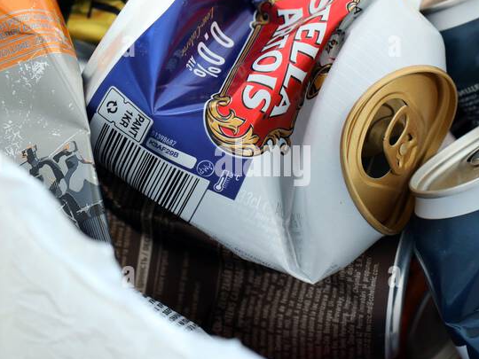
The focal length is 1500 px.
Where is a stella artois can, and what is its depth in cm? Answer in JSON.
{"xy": [270, 110], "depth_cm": 47.2}
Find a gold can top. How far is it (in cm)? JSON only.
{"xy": [394, 141], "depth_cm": 48.2}
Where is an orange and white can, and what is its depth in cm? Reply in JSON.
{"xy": [5, 66], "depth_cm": 45.9}
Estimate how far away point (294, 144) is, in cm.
47.2
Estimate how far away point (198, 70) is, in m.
0.48
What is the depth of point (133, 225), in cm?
50.1
